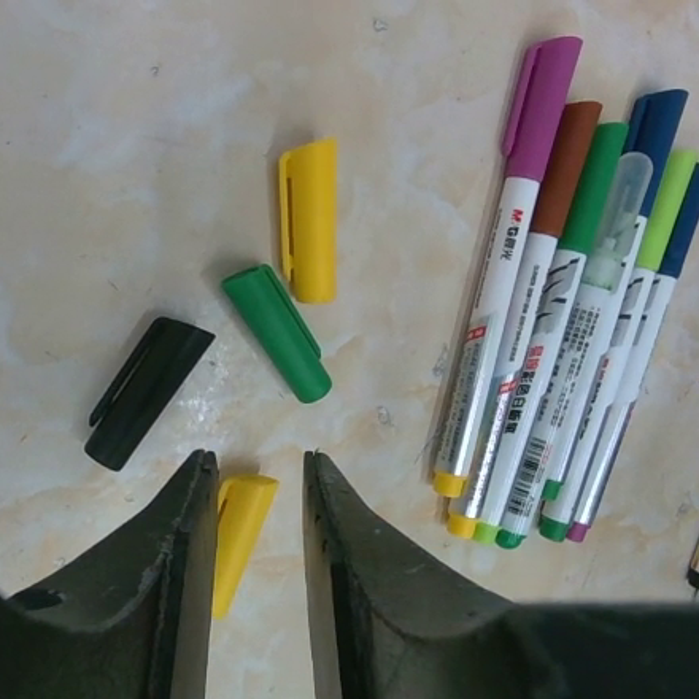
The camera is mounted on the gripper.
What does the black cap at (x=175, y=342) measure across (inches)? The real-world width of the black cap at (x=175, y=342) is close to 0.6 in.
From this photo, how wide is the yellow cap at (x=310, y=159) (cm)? A gripper closing on the yellow cap at (x=310, y=159) needs an opening of about 1.5 cm.
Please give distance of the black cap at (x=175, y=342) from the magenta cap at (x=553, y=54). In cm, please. The Euclidean distance from the black cap at (x=175, y=342) to the magenta cap at (x=553, y=54) measures 13.8 cm.
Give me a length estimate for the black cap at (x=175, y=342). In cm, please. A ruler laid along the black cap at (x=175, y=342) would read about 4.0 cm.
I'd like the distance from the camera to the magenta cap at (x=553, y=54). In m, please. The depth of the magenta cap at (x=553, y=54) is 0.197 m.
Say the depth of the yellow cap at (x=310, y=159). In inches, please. From the lens, the yellow cap at (x=310, y=159) is about 6.7 in away.
